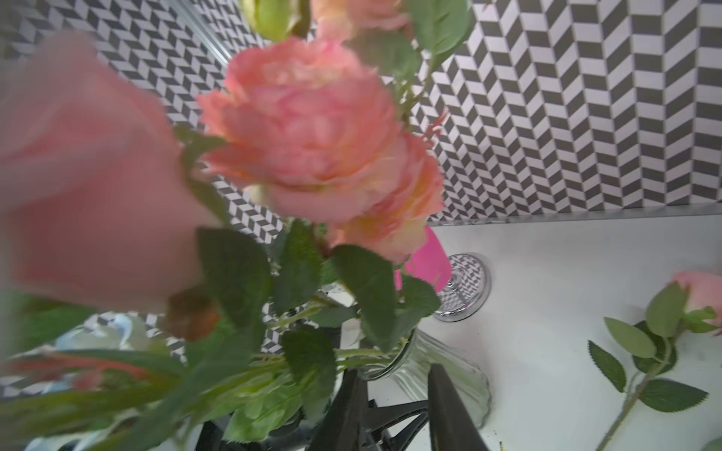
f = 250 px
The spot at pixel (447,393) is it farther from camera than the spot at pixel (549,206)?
No.
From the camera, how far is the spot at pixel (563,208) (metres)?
Approximately 0.449 m.
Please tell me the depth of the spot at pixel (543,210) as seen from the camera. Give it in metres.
Approximately 0.472 m.
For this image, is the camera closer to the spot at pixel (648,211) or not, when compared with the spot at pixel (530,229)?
Yes.
